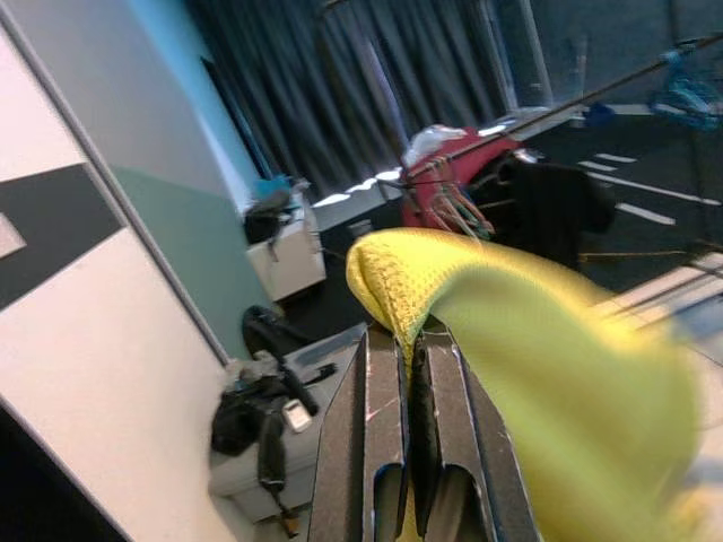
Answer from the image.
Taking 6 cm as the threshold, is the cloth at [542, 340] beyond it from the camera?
Yes.
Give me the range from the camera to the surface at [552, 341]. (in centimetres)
I'd say 12.4 cm.
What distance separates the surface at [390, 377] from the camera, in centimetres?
Depth: 8.0 cm.
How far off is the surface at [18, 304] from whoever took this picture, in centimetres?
84.4 cm.
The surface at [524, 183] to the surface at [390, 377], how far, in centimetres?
approx 110.9 cm
